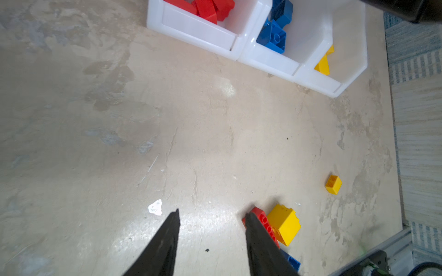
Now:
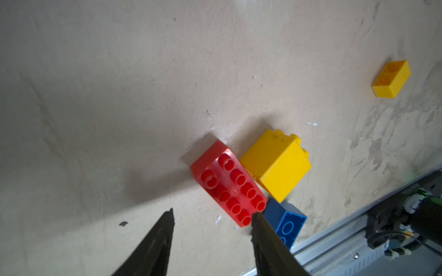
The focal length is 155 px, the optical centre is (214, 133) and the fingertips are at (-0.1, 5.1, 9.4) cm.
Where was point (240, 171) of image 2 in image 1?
[268, 224]
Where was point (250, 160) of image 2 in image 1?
[270, 220]
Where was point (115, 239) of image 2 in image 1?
[201, 260]
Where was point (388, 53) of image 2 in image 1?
[330, 170]
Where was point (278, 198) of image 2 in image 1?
[286, 242]
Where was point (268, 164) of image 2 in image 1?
[281, 222]
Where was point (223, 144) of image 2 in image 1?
[258, 208]
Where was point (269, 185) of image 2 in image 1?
[283, 233]
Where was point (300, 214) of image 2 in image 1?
[297, 260]
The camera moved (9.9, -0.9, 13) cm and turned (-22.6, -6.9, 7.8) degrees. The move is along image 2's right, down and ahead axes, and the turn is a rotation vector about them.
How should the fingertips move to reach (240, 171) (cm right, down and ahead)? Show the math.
In image 1: (268, 224)
Lens distortion: small
With the camera's turn undone = (268, 224) rotated by (22.6, 6.9, -7.8) degrees = (289, 149)
Parallax in x = 289 − 240 = 49 px
Pixels from centre = 289 − 214 = 75 px
Depth = (focal length × move right − pixels from centre × move ahead) / parallax = (155 × 9.9 − 75 × 13) / 49 = (1534.5 − 975) / 49 = 559.5 / 49 = 11.4 cm
Right of the camera ≈ 1.9 cm
Down from the camera ≈ 2.6 cm
From the fingertips = (right, down, depth) − fingertips = (1.9, 2.6, 11.4) − (-0.1, 5.1, 9.4) = (2.0, -2.5, 2.0) cm
Between the fingers? no
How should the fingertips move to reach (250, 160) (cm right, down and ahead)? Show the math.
In image 1: (270, 220)
Lens distortion: small
With the camera's turn undone = (270, 220) rotated by (22.6, 6.9, -7.8) degrees = (291, 145)
Parallax in x = 291 − 250 = 41 px
Pixels from centre = 291 − 214 = 77 px
Depth = (focal length × move right − pixels from centre × move ahead) / parallax = (155 × 9.9 − 77 × 13) / 41 = (1534.5 − 1001) / 41 = 533.5 / 41 = 13.0 cm
Right of the camera = (x − centre x) × depth / focal length = (250 − 214) × 13.0 / 155 = 3.0 cm
Down from the camera = (y − centre y) × depth / focal length = (160 − 133) × 13.0 / 155 = 2.3 cm
From the fingertips = (right, down, depth) − fingertips = (3.0, 2.3, 13.0) − (-0.1, 5.1, 9.4) = (3.1, -2.8, 3.6) cm
Between the fingers? no
